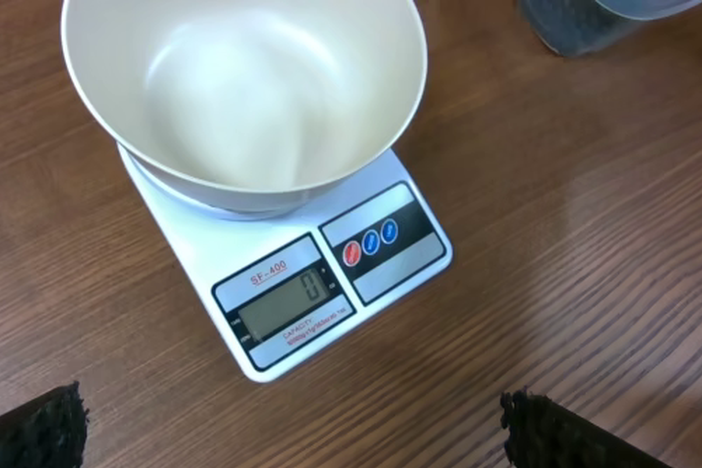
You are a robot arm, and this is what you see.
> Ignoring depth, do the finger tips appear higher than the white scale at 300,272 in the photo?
no
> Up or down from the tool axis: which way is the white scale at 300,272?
down
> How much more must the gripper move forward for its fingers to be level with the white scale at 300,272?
about 16.3 cm
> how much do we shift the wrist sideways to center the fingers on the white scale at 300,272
left: 0.3 cm
